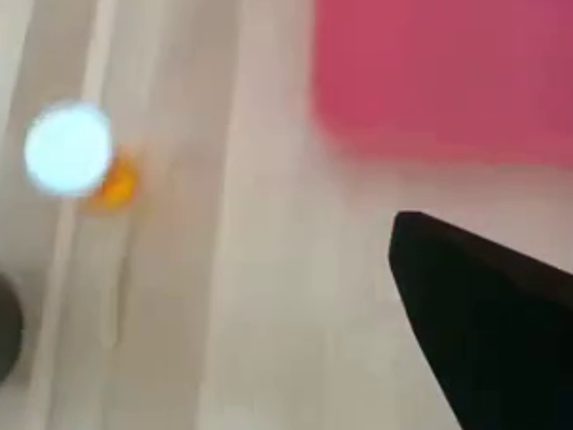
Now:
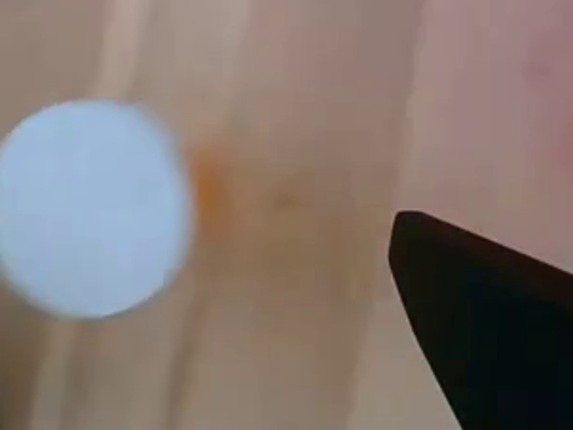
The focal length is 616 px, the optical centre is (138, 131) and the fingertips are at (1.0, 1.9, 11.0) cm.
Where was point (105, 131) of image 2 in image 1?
[81, 123]
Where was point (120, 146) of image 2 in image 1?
[87, 129]
